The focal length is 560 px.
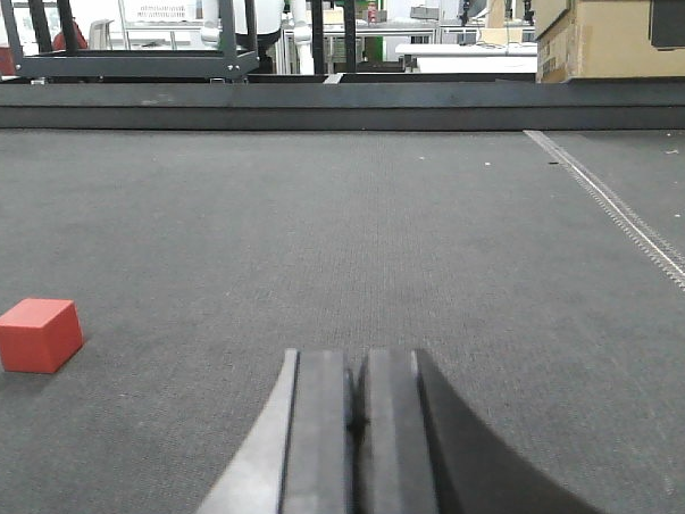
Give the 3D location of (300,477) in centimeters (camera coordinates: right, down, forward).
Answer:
(-0.6, 3.0, 7.9)

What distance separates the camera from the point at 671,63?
886 millimetres

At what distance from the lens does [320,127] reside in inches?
39.04

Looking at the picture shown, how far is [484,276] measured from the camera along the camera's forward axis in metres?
0.476

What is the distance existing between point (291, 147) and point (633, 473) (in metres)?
0.710

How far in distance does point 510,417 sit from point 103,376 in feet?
0.818

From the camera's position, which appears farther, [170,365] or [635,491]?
[170,365]

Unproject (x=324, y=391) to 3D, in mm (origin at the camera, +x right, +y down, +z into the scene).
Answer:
(-3, 23, 97)

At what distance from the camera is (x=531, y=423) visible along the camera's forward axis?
0.315 meters

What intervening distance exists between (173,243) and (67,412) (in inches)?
9.58

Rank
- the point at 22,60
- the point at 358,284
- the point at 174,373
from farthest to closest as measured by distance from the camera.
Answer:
1. the point at 22,60
2. the point at 358,284
3. the point at 174,373

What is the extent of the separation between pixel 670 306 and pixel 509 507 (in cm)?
42.2

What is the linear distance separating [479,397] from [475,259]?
0.193 meters

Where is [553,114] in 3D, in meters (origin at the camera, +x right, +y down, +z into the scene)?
(0.361, -0.244, 0.951)

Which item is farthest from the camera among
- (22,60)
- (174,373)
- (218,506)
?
(22,60)

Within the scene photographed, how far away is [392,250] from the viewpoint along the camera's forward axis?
0.528 metres

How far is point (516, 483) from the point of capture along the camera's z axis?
0.244ft

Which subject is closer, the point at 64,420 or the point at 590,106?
the point at 64,420

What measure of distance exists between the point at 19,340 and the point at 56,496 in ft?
0.393

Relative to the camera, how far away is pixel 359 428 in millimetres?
90

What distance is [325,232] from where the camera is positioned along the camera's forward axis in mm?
571

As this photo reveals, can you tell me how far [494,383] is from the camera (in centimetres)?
34.7
